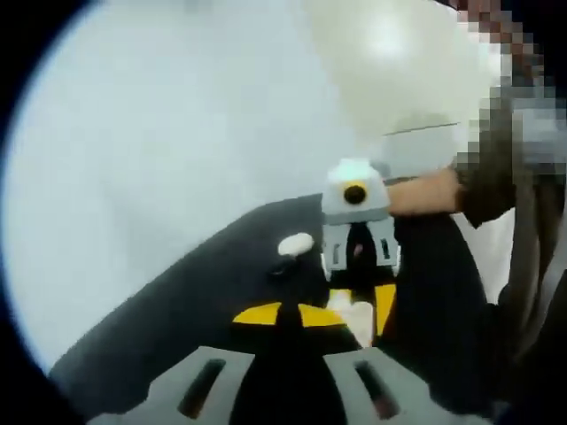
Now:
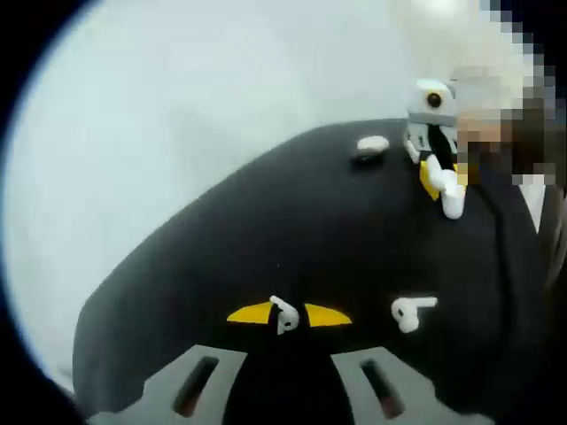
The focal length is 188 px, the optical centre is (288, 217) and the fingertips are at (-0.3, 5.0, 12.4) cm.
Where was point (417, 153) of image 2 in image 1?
[328, 273]
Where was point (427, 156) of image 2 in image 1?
[338, 275]
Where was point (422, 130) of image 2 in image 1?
[341, 235]
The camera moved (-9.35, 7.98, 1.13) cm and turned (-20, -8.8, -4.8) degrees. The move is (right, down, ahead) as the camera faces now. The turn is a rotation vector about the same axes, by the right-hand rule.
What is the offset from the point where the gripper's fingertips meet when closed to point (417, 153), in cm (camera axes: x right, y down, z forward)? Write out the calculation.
Match in image 1: (328, 273)
Lens distortion: too large to triangulate
Depth by eye: about 19.2 cm
Right of the camera: about 16.8 cm
Down from the camera: about -8.3 cm
Offset = (right, down, depth) - fingertips = (16.8, -8.3, 19.2) - (-0.3, 5.0, 12.4) = (17.1, -13.3, 6.8) cm
Would the fingertips close on that exact spot? no
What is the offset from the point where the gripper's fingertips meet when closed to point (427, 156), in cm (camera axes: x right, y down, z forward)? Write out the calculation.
Match in image 1: (338, 275)
Lens distortion: too large to triangulate
Depth by eye: about 18.0 cm
Right of the camera: about 17.5 cm
Down from the camera: about -7.7 cm
Offset = (right, down, depth) - fingertips = (17.5, -7.7, 18.0) - (-0.3, 5.0, 12.4) = (17.8, -12.7, 5.6) cm
Would the fingertips close on that exact spot? no
